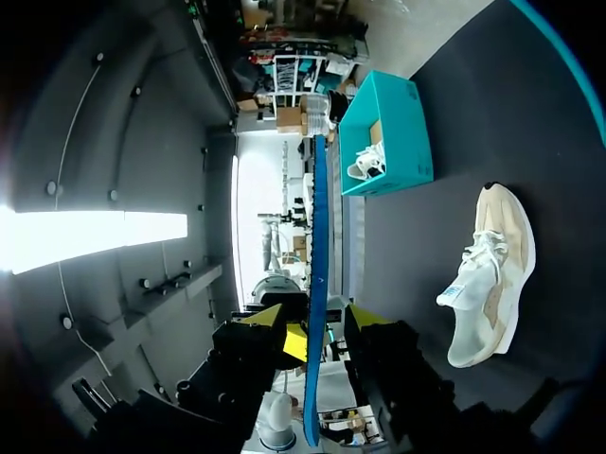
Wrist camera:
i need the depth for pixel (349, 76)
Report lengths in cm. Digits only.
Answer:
276.6
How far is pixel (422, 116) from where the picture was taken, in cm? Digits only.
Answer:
39.2
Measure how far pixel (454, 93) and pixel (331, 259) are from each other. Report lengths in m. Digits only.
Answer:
1.477
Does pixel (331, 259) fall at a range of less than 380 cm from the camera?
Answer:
Yes.
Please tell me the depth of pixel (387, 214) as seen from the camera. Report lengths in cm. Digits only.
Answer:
66.7
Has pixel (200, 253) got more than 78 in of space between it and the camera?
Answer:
Yes.
